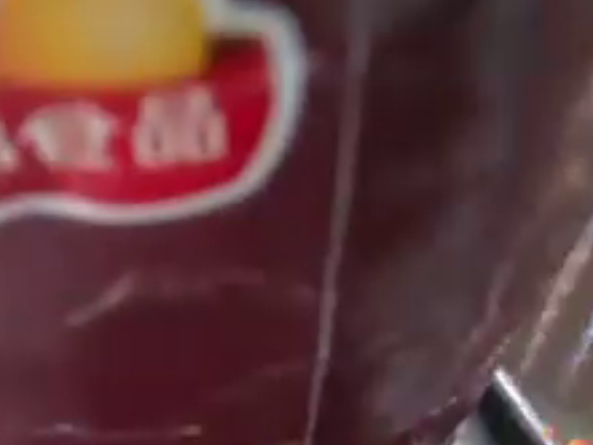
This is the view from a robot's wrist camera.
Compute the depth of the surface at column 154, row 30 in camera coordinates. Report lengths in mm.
roughly 34mm
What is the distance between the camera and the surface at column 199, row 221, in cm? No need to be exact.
roughly 4cm
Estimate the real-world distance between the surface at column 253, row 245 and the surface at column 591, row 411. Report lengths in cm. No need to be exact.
roughly 24cm
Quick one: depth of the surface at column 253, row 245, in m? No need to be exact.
roughly 0.04m
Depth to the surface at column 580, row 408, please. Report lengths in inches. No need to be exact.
roughly 10in
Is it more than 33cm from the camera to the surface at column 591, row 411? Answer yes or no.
no
